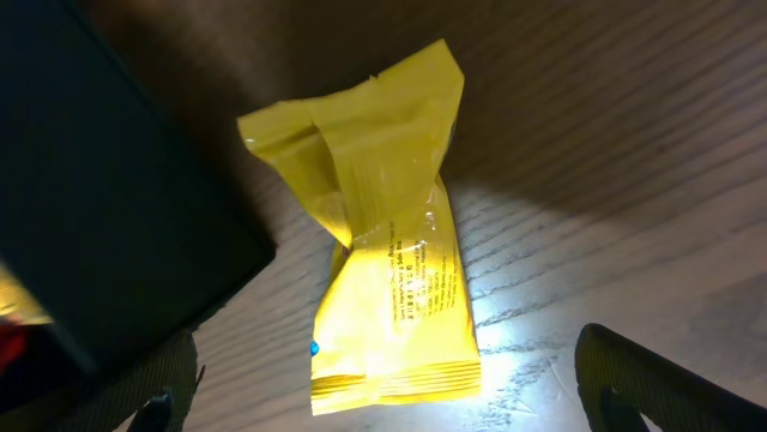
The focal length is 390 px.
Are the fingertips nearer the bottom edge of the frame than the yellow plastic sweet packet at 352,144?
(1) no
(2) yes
2
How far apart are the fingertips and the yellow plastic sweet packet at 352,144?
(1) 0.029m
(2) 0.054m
2
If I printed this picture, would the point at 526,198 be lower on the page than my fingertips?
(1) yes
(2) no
2
